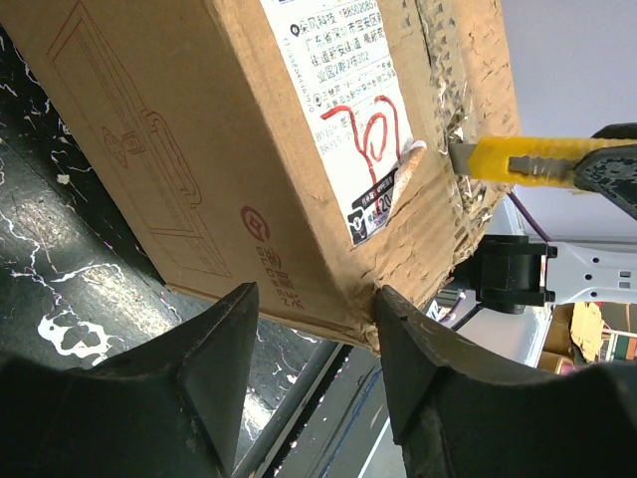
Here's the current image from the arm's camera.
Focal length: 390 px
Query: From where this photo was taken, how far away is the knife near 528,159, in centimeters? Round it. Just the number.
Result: 16
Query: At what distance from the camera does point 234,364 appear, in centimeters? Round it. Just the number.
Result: 11
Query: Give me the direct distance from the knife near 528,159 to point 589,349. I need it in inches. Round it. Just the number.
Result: 117
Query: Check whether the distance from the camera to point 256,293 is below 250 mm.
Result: Yes
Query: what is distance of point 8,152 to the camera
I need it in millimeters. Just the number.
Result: 214
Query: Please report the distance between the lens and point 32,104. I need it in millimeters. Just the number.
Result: 220
